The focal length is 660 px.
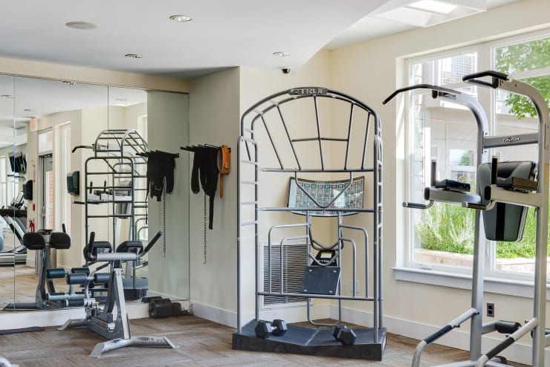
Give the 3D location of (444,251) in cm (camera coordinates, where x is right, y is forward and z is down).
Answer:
(145, 571, 58)

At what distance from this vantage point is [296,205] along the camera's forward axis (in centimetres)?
619

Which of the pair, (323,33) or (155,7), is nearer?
(155,7)

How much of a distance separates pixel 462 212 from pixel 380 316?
1228mm

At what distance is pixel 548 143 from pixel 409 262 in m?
2.12

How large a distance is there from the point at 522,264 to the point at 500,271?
0.18 metres

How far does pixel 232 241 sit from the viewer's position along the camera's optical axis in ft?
20.0

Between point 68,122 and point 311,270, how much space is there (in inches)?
103

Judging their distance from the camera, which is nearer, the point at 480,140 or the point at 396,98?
the point at 480,140

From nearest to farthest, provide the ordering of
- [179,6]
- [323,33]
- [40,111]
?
[179,6]
[323,33]
[40,111]

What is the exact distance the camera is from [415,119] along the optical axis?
5.97 m

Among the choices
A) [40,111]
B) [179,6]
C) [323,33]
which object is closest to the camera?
[179,6]

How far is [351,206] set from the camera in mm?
6033

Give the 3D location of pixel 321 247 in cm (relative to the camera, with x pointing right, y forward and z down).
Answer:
(41, 582, 57)

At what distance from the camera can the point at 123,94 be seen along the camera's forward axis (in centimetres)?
632

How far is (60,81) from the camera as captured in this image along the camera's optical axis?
5960mm

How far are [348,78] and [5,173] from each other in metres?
3.33

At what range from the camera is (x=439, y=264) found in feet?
18.8

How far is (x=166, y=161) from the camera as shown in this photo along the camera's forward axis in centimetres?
653

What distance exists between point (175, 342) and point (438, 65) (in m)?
3.26

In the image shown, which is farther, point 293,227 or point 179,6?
point 293,227

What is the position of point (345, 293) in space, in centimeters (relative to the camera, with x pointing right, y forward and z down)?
(67, 632, 106)

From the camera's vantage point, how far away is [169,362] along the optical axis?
4.69 meters
